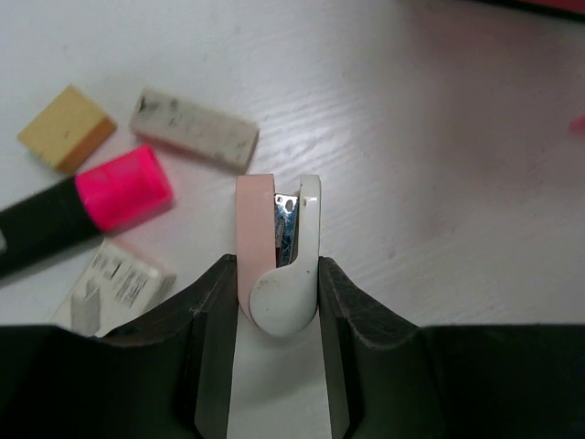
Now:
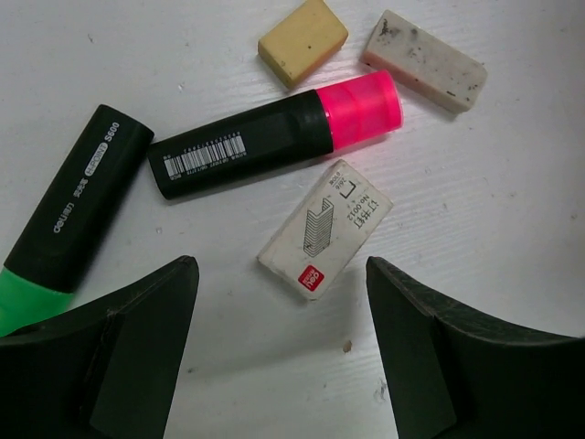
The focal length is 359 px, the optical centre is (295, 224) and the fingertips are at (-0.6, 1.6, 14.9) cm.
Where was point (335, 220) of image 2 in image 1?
[102, 303]
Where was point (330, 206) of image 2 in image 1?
[95, 288]
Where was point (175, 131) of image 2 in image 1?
out of view
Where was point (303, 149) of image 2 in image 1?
[70, 234]
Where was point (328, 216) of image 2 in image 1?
[95, 299]
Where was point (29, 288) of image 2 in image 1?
out of view
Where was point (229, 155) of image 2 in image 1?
out of view
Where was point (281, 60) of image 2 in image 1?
[40, 151]
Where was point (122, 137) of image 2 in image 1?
out of view
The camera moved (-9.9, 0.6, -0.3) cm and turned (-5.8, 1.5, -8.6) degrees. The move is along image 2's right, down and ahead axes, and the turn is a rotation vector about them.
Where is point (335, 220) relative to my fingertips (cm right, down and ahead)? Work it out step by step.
Same point in image 1: (102, 303)
Lens distortion: small
With the camera's turn undone = (102, 303) rotated by (5.8, -1.5, 8.6) degrees = (85, 236)
Disparity in x = 85 − 335 = -250 px
Pixels from centre = 85 − 295 = -210 px
Depth = (focal length × move right − pixels from centre × move ahead) / disparity = (359 × (-9.9) − (-210) × (-0.3)) / (-250) = (-3554.1 − 63) / (-250) = -3617.1 / (-250) = 14.5 cm
Right of the camera = (x − centre x) × depth / focal length = (335 − 295) × 14.5 / 359 = 1.6 cm
Down from the camera = (y − centre y) × depth / focal length = (220 − 224) × 14.5 / 359 = -0.2 cm
From the fingertips = (right, down, depth) − fingertips = (1.6, -0.2, 14.5) − (-0.6, 1.6, 14.9) = (2.2, -1.8, -0.4) cm
Between the fingers? maybe
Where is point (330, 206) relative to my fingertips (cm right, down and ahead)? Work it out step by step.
Same point in image 1: (95, 288)
Lens distortion: small
With the camera's turn undone = (95, 288) rotated by (5.8, -1.5, 8.6) degrees = (80, 221)
Disparity in x = 80 − 330 = -250 px
Pixels from centre = 80 − 295 = -215 px
Depth = (focal length × move right − pixels from centre × move ahead) / disparity = (359 × (-9.9) − (-215) × (-0.3)) / (-250) = (-3554.1 − 64.5) / (-250) = -3618.6 / (-250) = 14.5 cm
Right of the camera = (x − centre x) × depth / focal length = (330 − 295) × 14.5 / 359 = 1.4 cm
Down from the camera = (y − centre y) × depth / focal length = (206 − 224) × 14.5 / 359 = -0.7 cm
From the fingertips = (right, down, depth) − fingertips = (1.4, -0.7, 14.5) − (-0.6, 1.6, 14.9) = (2.0, -2.3, -0.4) cm
Between the fingers? no
